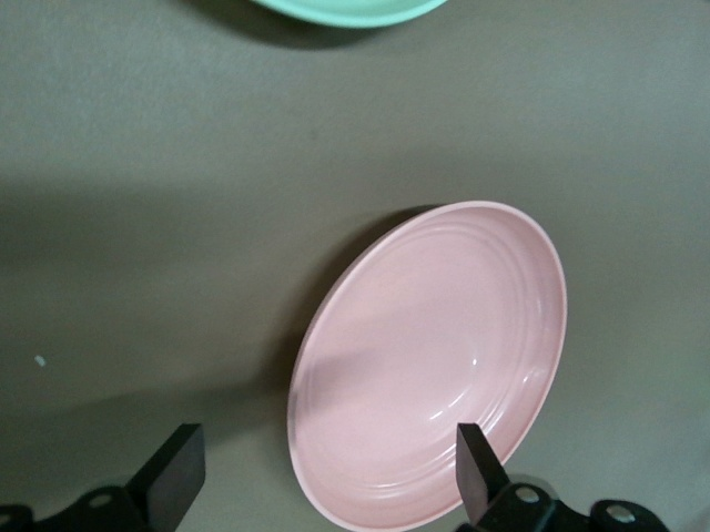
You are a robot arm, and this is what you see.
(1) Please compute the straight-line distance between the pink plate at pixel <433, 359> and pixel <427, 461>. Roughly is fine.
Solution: 7 centimetres.
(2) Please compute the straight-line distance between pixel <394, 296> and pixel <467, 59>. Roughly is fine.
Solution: 13 centimetres.
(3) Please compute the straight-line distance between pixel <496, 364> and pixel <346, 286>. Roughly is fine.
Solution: 16 centimetres.
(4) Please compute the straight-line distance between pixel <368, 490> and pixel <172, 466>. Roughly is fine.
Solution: 15 centimetres.
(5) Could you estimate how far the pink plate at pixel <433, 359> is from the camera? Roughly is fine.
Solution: 26 centimetres.
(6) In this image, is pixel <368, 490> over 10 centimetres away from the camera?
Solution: Yes.
